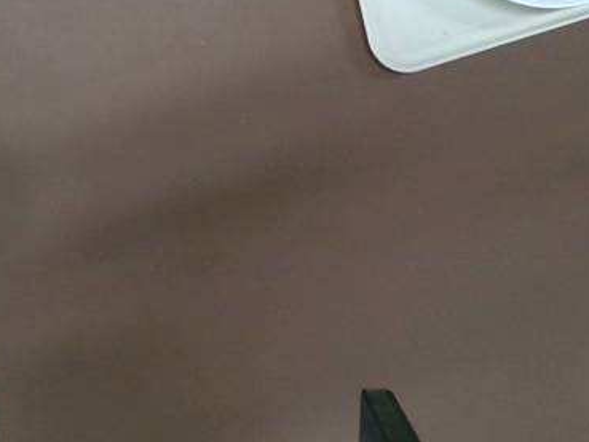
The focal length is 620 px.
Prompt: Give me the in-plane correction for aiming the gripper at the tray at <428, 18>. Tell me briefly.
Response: Go 7.0 in right and 6.1 in up.

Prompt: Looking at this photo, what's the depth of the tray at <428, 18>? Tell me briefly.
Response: It's roughly 19.3 in from the lens.

